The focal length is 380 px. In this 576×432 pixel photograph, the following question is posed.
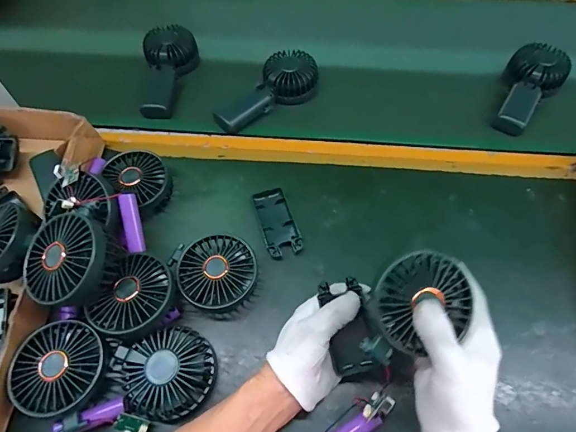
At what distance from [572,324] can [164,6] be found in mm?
858

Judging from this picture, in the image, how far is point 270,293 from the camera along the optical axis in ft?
1.458

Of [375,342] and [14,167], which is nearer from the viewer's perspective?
[375,342]

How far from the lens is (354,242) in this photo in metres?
0.477

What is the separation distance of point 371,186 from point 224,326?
0.263m

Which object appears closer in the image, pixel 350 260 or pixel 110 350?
pixel 110 350

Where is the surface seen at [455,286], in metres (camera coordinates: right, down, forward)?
(0.145, 0.061, 0.326)

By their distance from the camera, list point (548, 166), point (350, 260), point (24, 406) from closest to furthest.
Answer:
1. point (24, 406)
2. point (350, 260)
3. point (548, 166)

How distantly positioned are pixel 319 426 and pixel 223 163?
0.347m

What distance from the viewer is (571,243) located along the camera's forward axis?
1.575 ft

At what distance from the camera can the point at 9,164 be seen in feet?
1.635

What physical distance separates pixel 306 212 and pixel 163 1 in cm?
58.5

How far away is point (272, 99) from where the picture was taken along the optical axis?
1.921 ft

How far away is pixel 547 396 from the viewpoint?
0.389 meters

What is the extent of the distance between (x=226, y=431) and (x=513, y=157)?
0.506 meters

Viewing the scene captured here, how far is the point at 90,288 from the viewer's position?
355 millimetres

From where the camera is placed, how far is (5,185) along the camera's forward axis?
1.630 ft

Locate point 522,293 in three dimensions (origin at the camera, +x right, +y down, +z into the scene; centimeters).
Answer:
(27.7, 9.2, 44.6)

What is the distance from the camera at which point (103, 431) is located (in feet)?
1.218

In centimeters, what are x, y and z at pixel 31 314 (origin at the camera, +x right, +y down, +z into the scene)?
(-26.4, 10.1, 38.8)

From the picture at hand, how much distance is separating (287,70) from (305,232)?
0.873ft

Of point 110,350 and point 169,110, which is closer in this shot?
point 110,350

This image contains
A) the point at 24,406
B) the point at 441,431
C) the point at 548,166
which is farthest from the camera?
the point at 548,166
